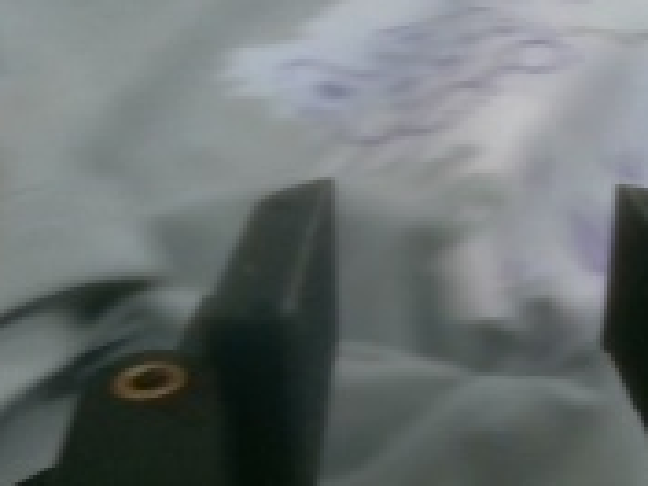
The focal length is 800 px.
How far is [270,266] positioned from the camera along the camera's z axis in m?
0.085

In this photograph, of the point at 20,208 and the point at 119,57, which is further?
the point at 119,57

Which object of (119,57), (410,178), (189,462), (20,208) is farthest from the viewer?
(119,57)

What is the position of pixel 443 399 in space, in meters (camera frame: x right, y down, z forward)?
(0.021, 0.027, 0.138)

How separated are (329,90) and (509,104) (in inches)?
2.02

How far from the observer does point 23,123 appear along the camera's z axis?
192 mm

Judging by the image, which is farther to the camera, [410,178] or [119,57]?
[119,57]

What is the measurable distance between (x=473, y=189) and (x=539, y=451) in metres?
0.082

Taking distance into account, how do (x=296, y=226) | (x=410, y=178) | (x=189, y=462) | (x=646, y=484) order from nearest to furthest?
(x=189, y=462), (x=296, y=226), (x=646, y=484), (x=410, y=178)

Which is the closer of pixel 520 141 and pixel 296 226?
pixel 296 226

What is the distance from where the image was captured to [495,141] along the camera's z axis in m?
0.213

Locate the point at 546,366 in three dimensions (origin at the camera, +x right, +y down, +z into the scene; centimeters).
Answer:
(4.6, 2.5, 16.3)

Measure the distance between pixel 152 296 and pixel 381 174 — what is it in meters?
0.076

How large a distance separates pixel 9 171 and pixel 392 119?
0.318 ft

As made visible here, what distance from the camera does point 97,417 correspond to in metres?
0.068

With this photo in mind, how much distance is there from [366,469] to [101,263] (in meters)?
0.058

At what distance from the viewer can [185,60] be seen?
229 millimetres

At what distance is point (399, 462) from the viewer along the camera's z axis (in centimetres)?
13.8

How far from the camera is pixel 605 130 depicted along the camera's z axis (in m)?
0.219

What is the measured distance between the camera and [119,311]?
14.3cm

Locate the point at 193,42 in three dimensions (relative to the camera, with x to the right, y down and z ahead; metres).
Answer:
(-0.037, -0.058, 0.234)

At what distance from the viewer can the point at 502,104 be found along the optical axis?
0.224 meters
